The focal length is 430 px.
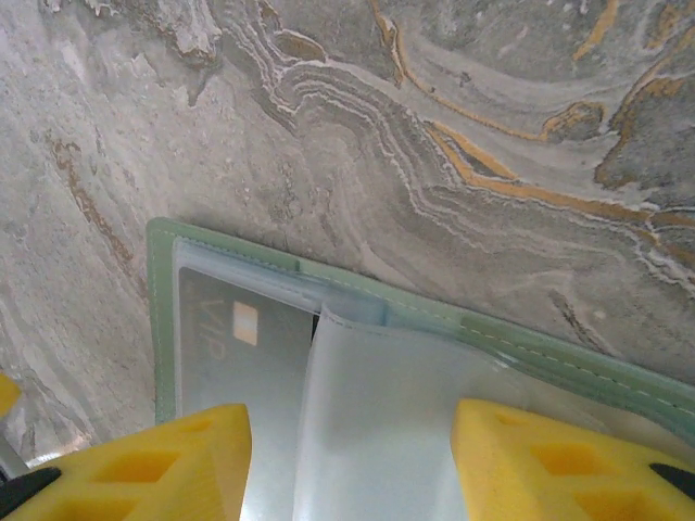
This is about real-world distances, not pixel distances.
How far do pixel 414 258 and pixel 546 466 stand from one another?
47mm

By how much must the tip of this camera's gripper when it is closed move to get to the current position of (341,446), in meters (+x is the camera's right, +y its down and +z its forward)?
(-0.003, 0.011, 0.013)

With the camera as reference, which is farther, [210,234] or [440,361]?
[210,234]

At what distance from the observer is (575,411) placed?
0.273 ft

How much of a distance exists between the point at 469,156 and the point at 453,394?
51 mm

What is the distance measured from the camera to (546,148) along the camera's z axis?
7.8 cm

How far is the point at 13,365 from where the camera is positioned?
0.816 feet

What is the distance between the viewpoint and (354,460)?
0.351 ft

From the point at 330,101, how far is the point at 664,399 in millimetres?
91

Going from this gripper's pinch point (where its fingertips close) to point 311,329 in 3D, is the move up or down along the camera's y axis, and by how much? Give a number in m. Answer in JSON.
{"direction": "up", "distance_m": 0.019}

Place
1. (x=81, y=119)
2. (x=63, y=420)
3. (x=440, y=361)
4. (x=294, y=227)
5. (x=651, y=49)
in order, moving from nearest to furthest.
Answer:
1. (x=651, y=49)
2. (x=440, y=361)
3. (x=294, y=227)
4. (x=81, y=119)
5. (x=63, y=420)

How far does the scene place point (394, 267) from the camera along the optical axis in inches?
3.93

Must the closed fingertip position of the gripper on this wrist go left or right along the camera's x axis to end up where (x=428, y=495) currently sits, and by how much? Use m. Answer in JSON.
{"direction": "right", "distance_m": 0.018}

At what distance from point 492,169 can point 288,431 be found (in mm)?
87

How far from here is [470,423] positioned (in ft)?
0.272

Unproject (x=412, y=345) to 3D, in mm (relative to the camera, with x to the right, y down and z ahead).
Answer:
(14, 19, 96)

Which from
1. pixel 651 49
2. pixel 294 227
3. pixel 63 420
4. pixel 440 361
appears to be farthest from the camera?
pixel 63 420

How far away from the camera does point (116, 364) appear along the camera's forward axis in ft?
0.594

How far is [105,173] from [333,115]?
10.4cm

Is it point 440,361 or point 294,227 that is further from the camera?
point 294,227

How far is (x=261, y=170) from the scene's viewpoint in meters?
0.116

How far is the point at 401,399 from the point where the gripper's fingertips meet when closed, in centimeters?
1.3

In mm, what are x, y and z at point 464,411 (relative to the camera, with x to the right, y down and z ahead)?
(24, 31, 87)

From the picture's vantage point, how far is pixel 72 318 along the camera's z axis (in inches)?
7.72

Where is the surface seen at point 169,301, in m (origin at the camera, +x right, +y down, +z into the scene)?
(-0.063, 0.014, 0.148)

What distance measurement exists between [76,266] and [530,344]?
0.185 m

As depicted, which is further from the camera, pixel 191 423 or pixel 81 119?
pixel 81 119
